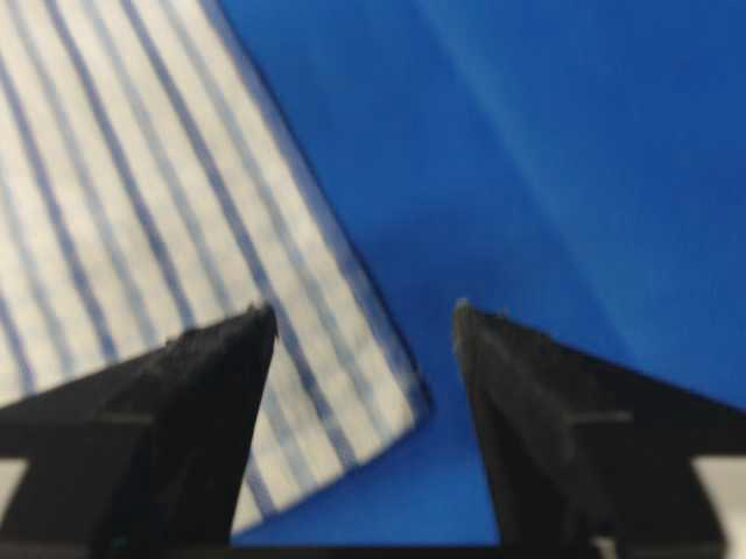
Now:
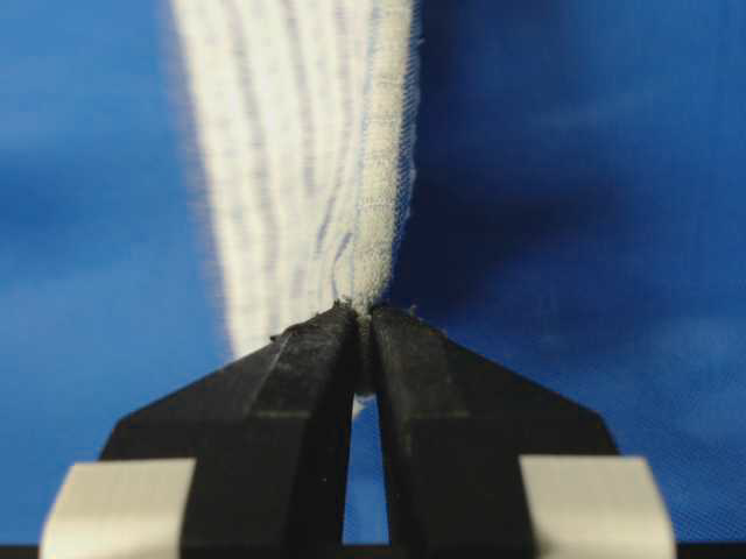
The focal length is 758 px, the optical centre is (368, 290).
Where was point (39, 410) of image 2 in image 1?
out of view
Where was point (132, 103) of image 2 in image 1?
out of view
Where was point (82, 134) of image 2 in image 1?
out of view
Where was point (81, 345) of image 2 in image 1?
out of view
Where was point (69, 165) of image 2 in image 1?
out of view
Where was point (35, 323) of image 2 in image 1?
out of view
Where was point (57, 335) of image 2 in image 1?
out of view
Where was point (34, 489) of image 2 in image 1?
out of view
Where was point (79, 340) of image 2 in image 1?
out of view
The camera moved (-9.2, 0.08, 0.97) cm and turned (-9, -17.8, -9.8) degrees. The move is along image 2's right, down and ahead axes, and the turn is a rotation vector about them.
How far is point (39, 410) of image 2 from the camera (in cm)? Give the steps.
Same point in image 1: out of view, so can't triangulate
Depth ≈ 29.6 cm
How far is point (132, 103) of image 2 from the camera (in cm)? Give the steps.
Same point in image 1: out of view, so can't triangulate
Depth ≈ 30.1 cm
